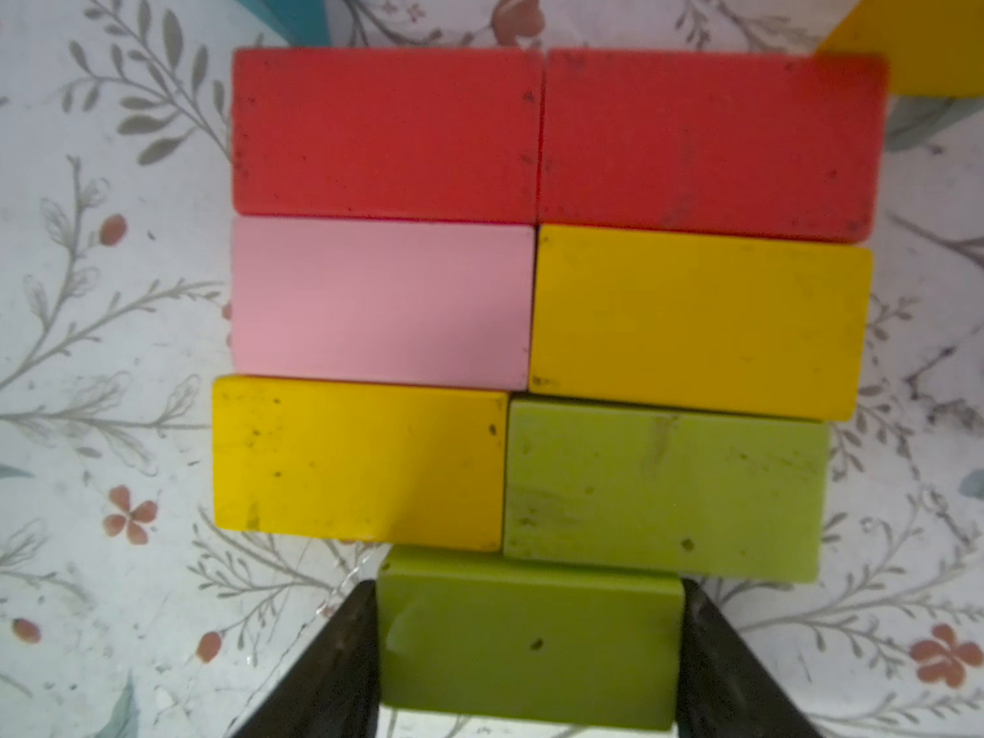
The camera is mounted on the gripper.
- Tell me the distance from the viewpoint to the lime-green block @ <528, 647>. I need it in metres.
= 0.085
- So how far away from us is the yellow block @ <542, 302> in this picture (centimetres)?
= 8.3
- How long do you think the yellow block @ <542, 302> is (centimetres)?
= 6.0
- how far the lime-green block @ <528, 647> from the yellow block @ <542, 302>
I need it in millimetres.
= 63
